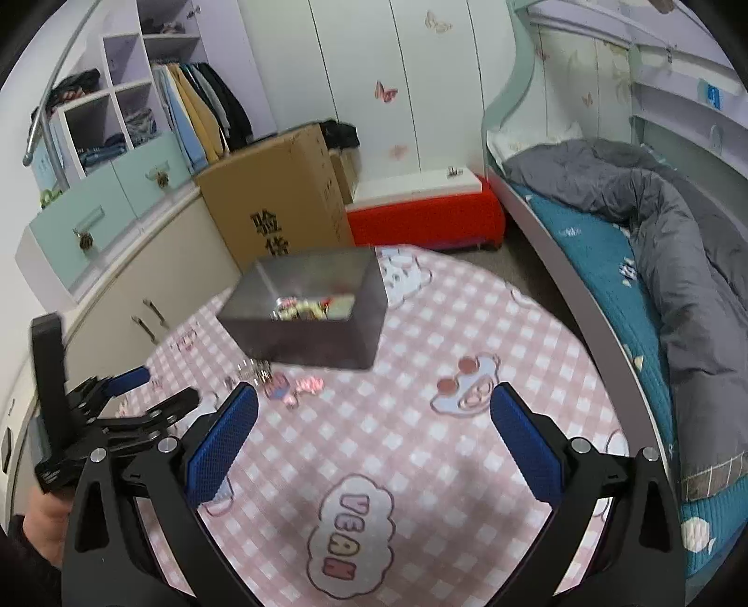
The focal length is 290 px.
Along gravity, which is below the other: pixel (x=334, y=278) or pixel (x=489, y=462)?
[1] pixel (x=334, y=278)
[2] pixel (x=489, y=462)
2

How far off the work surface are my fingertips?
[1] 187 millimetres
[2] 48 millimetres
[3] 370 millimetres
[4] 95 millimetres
4

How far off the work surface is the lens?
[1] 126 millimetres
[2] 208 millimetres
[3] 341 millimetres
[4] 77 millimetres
2

